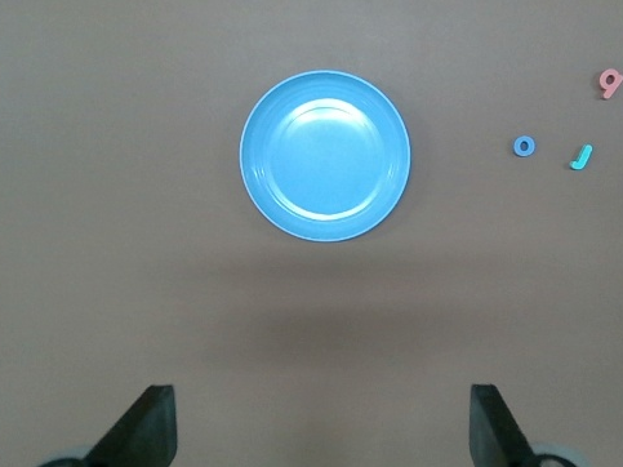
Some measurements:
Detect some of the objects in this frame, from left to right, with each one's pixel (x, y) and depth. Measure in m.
blue plate: [325, 156]; 0.594 m
blue letter o: [525, 146]; 0.599 m

